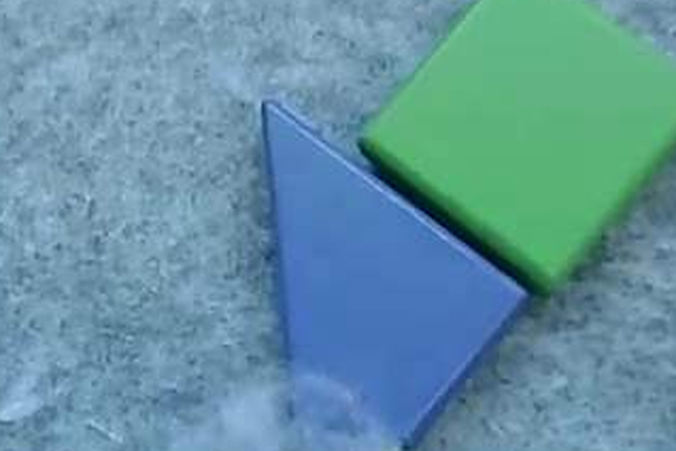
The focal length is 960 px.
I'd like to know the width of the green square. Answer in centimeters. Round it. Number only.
3

